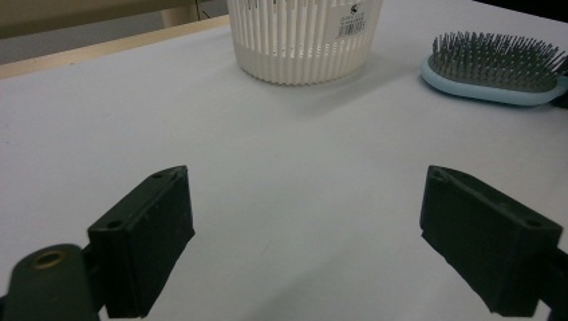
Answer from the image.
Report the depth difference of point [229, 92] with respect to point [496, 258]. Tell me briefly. The additional distance from the camera to point [229, 92], beyond point [496, 258], is 213 mm.
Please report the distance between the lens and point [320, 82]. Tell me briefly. Point [320, 82] is at a depth of 293 mm.
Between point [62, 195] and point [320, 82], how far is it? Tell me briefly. Measured point to point, point [320, 82] and point [62, 195] are 234 mm apart.
